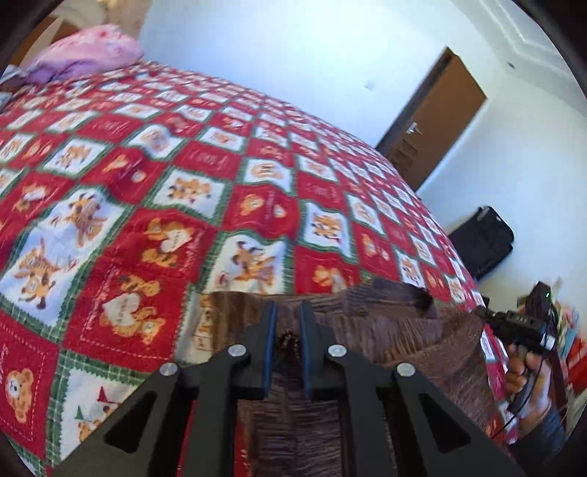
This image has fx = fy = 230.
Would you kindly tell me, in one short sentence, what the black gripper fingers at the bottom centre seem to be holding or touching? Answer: They seem to be touching a brown striped knit garment.
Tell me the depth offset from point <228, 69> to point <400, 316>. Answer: Approximately -117.2 cm.
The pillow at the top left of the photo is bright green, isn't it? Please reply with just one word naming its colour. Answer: Pink.
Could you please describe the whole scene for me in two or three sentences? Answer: This is a tilted view of a room with a bed covered in a red, white and green patchwork-style cover printed with teddy bears. Clothing is laid at the edge of the bed, and a person's hand holds a black device on the right. Pale walls and a door can be seen in the background.
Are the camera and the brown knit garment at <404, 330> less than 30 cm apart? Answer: Yes.
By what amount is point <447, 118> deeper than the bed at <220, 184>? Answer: Approximately 136.9 cm.
